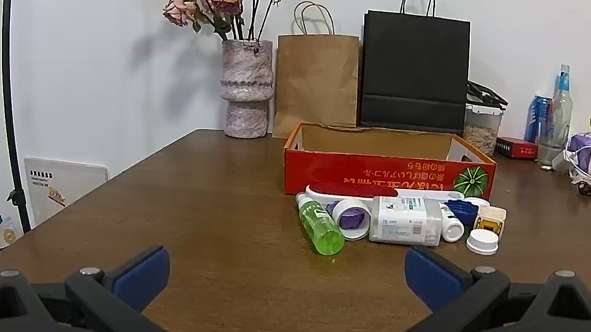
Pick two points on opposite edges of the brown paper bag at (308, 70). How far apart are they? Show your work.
Actual size ~ 20.8 cm
Edge pixels: (276, 68), (358, 73)
Size in pixels = sqrt((358 - 276)**2 + (73 - 68)**2) = 82 px
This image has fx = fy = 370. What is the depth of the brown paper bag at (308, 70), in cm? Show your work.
Distance = focal length * actual size / size in pixels = 370 * 20.8 / 82 = 93.9 cm
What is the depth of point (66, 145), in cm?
112.5
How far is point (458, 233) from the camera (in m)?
0.413
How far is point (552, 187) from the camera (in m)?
0.617
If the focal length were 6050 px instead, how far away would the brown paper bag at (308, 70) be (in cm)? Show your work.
Distance = focal length * actual size / size in pixels = 6050 * 20.8 / 82 = 1534.6 cm
